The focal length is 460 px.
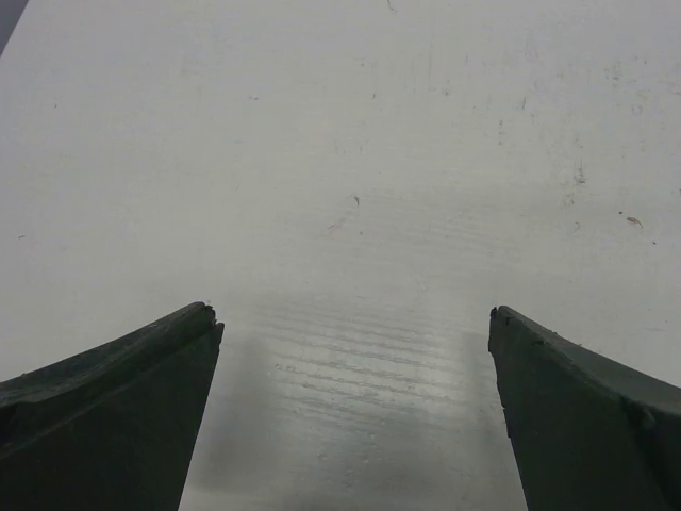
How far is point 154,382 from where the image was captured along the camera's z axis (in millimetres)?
108

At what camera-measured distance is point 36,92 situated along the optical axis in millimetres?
236

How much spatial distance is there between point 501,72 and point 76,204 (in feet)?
0.672

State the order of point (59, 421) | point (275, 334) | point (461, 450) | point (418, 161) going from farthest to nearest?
point (418, 161), point (275, 334), point (461, 450), point (59, 421)

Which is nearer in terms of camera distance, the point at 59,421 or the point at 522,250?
the point at 59,421

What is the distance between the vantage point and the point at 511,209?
190mm

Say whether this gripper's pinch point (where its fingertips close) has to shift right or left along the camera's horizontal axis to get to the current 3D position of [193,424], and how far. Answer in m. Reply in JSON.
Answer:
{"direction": "left", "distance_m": 0.044}

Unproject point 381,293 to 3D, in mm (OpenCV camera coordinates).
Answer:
(17, 15, 183)

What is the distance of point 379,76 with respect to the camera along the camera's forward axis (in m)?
0.221

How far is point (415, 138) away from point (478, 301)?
79 millimetres

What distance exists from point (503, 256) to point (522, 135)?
59mm

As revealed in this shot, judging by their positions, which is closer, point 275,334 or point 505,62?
point 275,334

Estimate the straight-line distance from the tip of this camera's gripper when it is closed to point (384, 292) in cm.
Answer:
3.7

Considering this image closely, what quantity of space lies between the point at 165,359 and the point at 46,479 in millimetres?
41

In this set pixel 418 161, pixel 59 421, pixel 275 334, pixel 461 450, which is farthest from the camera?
pixel 418 161

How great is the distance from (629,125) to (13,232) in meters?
0.278

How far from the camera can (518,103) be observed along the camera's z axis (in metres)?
0.208

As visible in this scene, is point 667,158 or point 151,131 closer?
point 667,158

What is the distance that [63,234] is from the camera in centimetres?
20.7

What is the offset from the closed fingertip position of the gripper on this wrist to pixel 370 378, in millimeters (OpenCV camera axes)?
(8, 27, 23)

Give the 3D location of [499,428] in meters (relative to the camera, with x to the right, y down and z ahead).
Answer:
(0.057, 0.062, 0.162)

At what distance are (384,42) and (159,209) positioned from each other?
134 millimetres

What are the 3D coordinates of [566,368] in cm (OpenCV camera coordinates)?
(4.5, 2.2, 8.8)

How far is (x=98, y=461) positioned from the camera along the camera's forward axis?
86mm

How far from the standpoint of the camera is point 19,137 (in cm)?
22.7

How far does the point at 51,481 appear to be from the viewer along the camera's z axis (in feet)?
0.245

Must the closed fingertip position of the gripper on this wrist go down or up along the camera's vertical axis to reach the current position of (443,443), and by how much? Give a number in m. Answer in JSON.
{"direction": "down", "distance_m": 0.049}
